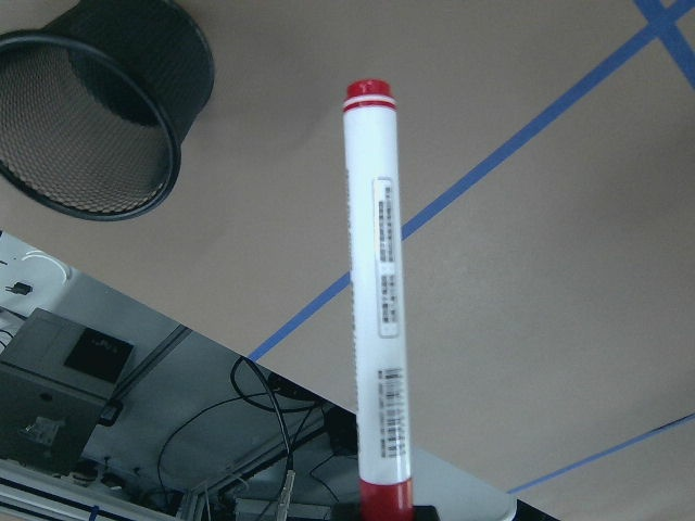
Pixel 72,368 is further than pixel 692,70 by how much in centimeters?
110.2 cm.
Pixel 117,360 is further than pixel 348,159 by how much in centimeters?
135.1 cm.
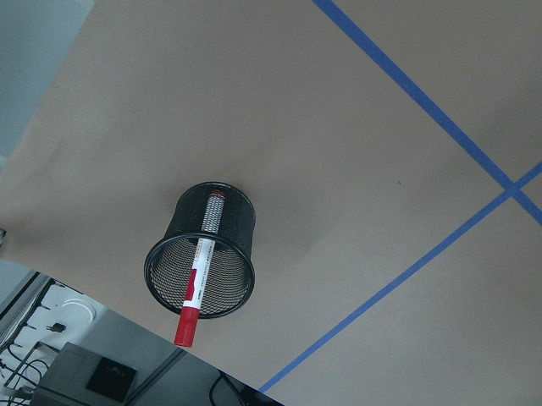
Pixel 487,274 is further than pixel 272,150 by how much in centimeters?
6.4 cm.
